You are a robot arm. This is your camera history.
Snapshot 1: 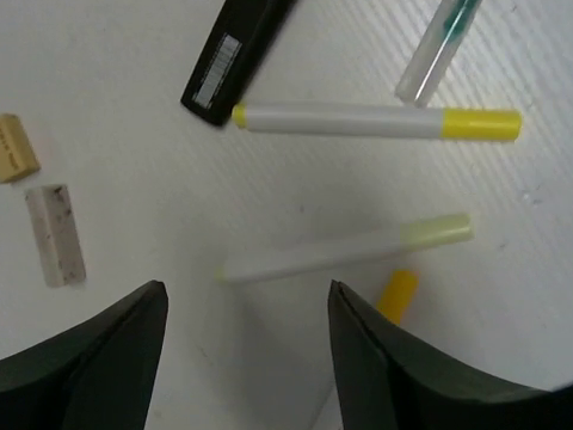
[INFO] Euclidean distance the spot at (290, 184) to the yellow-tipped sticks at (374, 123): 4.7 cm.
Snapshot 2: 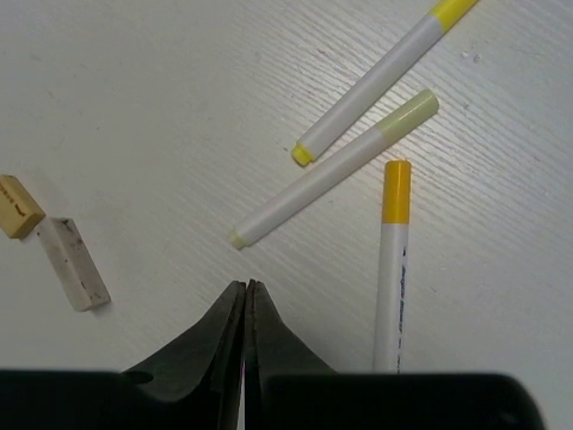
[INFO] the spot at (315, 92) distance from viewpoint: 24.5 cm.
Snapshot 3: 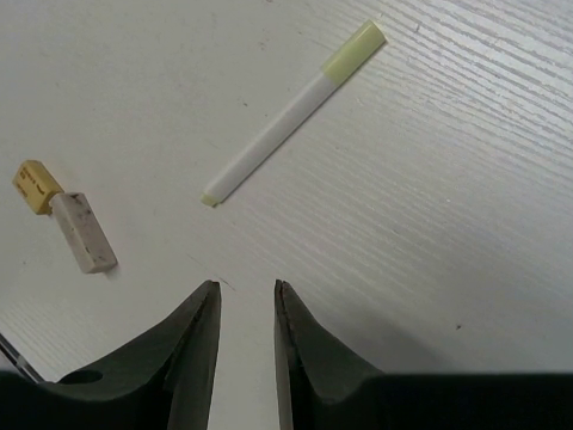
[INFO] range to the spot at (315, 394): 6.3 cm.
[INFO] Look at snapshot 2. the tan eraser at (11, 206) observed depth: 26.3 cm.
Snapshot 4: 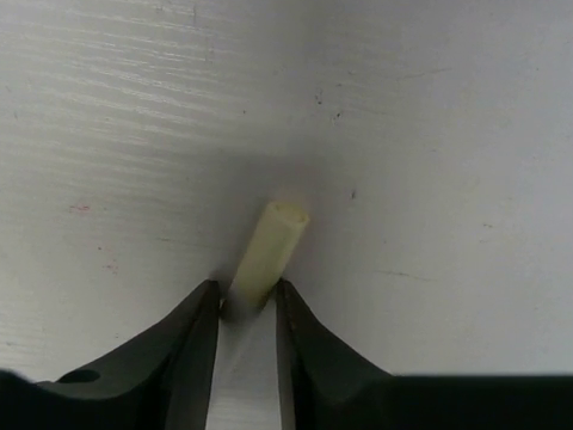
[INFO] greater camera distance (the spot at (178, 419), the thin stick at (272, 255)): The thin stick at (272, 255).
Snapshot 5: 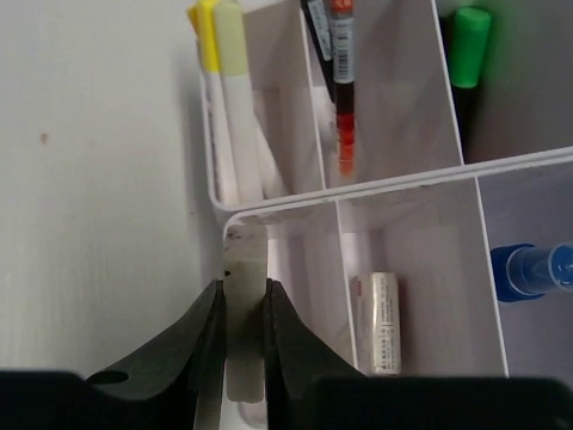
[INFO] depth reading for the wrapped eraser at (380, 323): 25.1 cm.
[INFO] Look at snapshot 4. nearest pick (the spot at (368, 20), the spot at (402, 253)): The spot at (368, 20).
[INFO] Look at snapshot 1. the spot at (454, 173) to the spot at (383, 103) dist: 4.3 cm.
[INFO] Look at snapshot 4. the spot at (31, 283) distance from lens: 14.4 cm.
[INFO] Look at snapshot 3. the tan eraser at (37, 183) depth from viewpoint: 30.4 cm.
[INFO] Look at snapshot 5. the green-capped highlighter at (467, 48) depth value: 23.4 cm.
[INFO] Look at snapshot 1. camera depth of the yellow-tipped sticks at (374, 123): 21.0 cm.
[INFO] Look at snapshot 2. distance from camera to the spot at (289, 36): 24.8 cm.
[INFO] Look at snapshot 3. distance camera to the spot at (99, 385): 6.8 cm.
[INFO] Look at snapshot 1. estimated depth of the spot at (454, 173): 20.7 cm.
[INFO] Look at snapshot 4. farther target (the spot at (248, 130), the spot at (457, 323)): The spot at (457, 323).
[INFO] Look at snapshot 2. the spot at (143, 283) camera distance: 25.9 cm.
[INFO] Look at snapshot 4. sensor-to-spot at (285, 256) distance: 13.6 cm.
